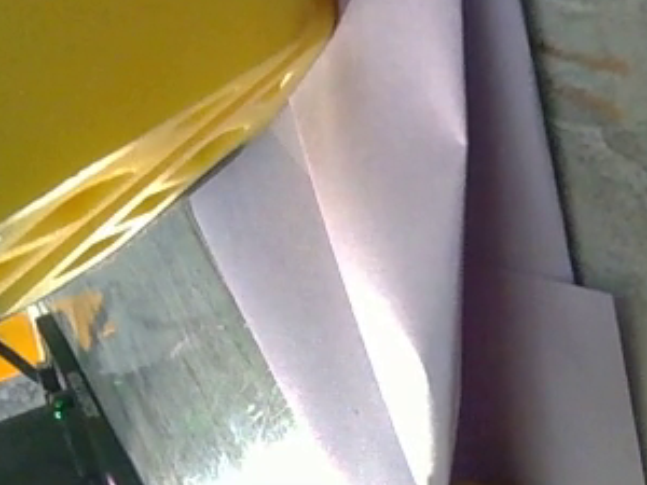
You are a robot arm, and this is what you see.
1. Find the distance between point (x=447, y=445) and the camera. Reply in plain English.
Looks like 8.4 cm.
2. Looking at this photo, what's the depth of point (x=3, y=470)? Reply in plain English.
43.4 cm.
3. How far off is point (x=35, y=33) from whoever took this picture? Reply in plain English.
Point (x=35, y=33) sits about 6.3 cm away.
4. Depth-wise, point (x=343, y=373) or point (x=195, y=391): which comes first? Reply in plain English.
Pretty sure it's point (x=343, y=373).
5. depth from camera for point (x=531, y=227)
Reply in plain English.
Around 7.2 cm.
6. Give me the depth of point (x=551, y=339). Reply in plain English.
Roughly 7.4 cm.
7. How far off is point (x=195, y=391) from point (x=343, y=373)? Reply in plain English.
Around 11.2 cm.
